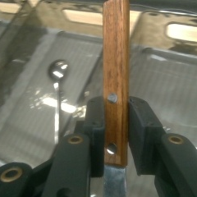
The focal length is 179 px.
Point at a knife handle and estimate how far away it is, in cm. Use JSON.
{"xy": [115, 78], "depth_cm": 8.6}
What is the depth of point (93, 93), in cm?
23.4
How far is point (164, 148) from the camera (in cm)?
6.4
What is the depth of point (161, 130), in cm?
7.0
